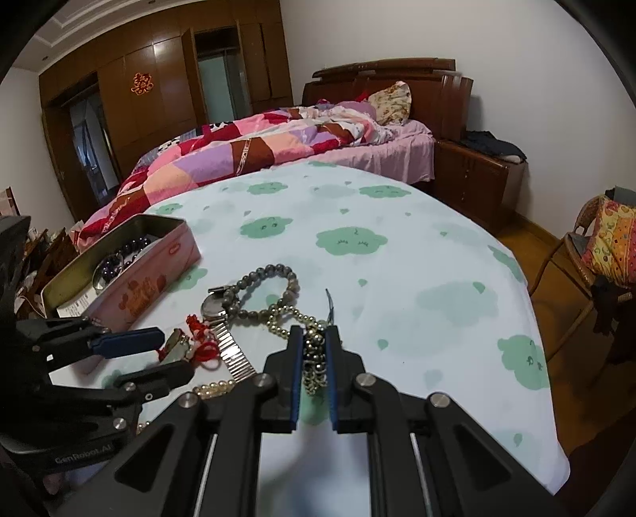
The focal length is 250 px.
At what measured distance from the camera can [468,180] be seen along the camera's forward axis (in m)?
1.15

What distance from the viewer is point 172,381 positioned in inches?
4.75

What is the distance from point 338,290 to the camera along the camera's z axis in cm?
19.5

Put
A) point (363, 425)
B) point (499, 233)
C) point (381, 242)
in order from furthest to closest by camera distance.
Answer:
1. point (499, 233)
2. point (381, 242)
3. point (363, 425)

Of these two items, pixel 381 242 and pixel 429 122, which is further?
pixel 429 122

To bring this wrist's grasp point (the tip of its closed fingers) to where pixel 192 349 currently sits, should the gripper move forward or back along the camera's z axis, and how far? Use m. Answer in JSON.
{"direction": "forward", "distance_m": 0.026}

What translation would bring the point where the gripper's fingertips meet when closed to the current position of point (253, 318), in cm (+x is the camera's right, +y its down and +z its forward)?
(-4.5, 0.0, 5.3)

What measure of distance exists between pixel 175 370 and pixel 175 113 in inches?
135.77

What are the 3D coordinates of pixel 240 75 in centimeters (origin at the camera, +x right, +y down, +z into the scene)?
(-93.9, -263.2, 239.0)

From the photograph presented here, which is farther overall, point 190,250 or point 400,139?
point 400,139

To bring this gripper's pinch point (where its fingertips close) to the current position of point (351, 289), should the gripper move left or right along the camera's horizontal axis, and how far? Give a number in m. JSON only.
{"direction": "right", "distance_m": 0.032}

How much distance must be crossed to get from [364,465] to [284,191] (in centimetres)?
34.6

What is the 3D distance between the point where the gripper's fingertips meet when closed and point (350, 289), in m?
0.07

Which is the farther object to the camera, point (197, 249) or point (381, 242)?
point (197, 249)

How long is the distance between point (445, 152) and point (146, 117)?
3.28m

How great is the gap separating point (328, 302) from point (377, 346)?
5.4 cm

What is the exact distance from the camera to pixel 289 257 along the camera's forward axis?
0.777 feet

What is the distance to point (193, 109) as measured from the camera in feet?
7.90

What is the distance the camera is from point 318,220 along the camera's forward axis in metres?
0.28

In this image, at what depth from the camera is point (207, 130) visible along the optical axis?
5.705ft

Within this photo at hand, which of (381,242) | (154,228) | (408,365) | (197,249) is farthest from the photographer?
(154,228)

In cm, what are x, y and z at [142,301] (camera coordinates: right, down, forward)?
(-16.7, 3.0, 20.0)

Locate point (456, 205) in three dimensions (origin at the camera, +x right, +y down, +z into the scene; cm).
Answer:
(92.7, -41.8, 131.2)

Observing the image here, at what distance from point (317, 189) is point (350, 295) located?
0.21m

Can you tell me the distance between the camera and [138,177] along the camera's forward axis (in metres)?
1.07

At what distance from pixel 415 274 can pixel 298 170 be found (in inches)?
12.22

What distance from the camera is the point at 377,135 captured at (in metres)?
1.14
